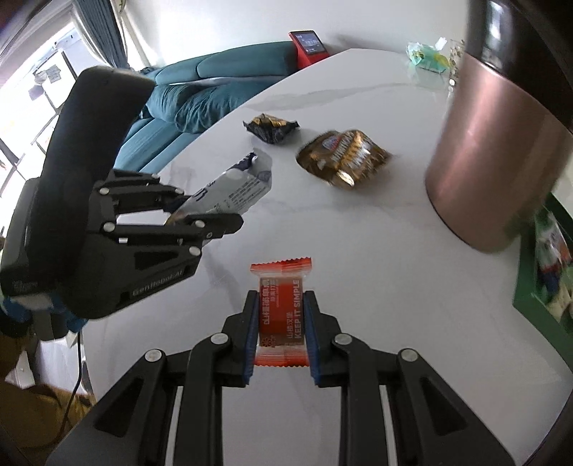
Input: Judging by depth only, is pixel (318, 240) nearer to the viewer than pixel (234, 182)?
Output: no
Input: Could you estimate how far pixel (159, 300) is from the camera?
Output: ~0.202 metres
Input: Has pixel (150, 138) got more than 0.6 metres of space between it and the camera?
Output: yes
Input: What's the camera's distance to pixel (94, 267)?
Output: ~0.075 metres
